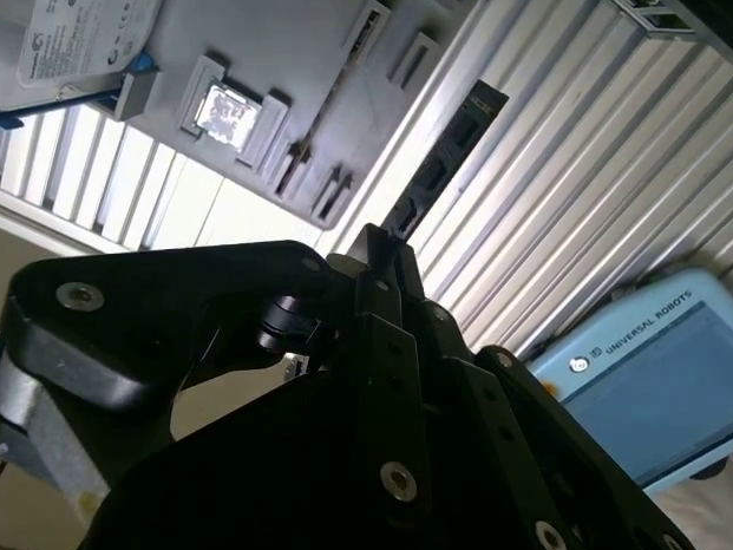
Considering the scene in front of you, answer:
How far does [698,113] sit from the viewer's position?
33.1 cm

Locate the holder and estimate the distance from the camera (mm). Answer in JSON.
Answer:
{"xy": [285, 60], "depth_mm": 310}

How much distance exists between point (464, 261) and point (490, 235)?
0.031m

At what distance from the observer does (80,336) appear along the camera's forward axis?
0.214 ft

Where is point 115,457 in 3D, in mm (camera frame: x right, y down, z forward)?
(-34, 25, 62)

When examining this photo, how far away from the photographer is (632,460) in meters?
0.463

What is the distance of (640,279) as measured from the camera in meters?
0.397

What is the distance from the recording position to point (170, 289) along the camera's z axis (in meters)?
0.082

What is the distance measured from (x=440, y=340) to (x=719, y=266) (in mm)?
398

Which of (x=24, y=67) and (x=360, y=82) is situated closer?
(x=24, y=67)

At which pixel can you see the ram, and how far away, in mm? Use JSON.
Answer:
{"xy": [444, 162], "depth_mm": 141}

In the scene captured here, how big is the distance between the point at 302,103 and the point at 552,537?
31.1 cm

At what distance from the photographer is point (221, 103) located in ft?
1.025

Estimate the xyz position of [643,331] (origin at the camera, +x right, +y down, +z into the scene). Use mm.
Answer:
(230, 47, 385)

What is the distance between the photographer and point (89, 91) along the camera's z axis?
0.264 metres

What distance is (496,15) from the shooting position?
0.303 meters

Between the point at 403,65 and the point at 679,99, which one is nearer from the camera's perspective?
the point at 403,65

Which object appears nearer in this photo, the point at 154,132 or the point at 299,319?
the point at 299,319

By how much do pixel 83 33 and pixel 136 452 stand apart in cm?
24.5
